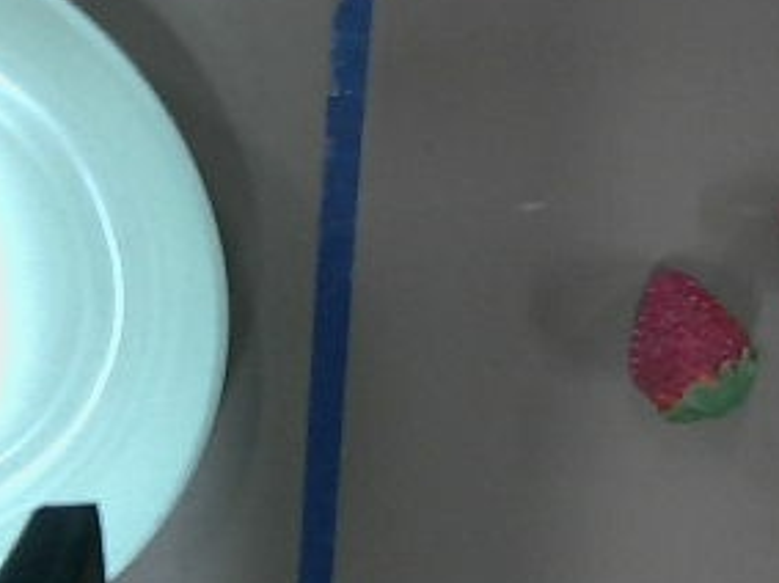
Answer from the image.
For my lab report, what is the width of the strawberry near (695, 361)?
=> approximately 35 millimeters
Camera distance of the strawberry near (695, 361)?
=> approximately 325 millimeters
